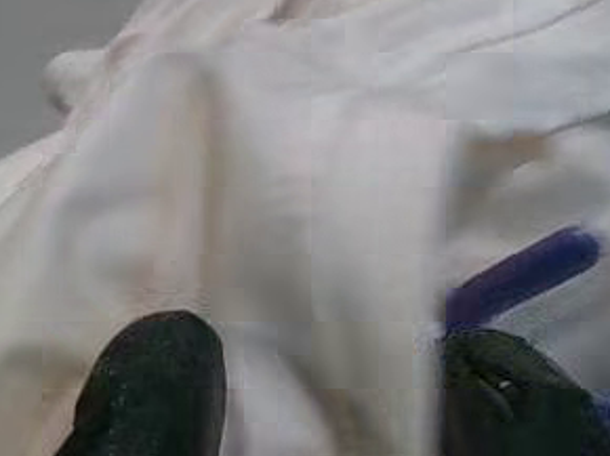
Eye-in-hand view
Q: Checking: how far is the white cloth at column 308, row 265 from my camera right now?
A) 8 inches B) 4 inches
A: B
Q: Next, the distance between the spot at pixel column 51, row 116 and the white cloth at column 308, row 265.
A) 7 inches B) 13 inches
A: B
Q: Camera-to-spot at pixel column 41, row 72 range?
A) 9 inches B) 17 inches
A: B
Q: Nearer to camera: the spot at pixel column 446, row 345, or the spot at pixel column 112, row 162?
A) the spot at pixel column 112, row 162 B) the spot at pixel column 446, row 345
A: B
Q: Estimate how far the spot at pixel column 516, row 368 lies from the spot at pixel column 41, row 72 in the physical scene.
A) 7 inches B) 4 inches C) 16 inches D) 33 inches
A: C
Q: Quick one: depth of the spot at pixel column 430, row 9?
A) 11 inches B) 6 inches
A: B
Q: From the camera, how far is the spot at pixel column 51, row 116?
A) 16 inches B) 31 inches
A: A
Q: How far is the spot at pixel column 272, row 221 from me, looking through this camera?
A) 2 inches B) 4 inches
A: B
